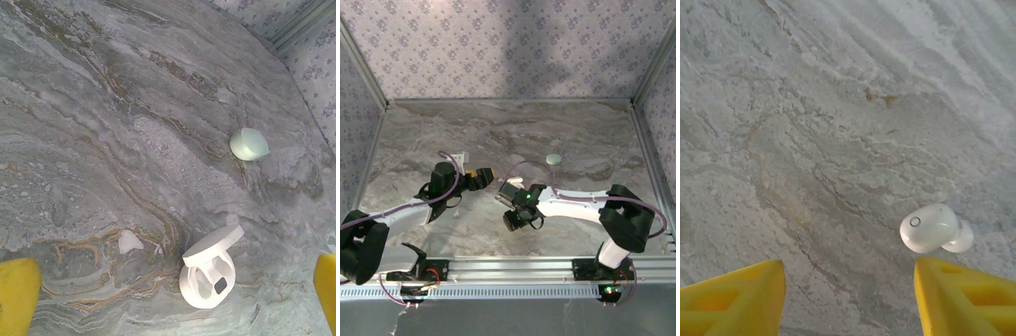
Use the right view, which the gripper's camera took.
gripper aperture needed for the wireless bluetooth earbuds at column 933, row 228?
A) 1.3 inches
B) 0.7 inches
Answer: B)
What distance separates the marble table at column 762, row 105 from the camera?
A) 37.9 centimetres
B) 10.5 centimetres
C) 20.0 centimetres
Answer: B)
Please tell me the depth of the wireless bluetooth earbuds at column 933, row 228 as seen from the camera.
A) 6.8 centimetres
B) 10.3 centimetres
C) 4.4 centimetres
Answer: B)
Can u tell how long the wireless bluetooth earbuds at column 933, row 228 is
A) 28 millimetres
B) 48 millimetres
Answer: A)
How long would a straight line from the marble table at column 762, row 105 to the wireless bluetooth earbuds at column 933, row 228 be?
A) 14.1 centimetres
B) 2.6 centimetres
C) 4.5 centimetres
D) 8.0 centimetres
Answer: D)
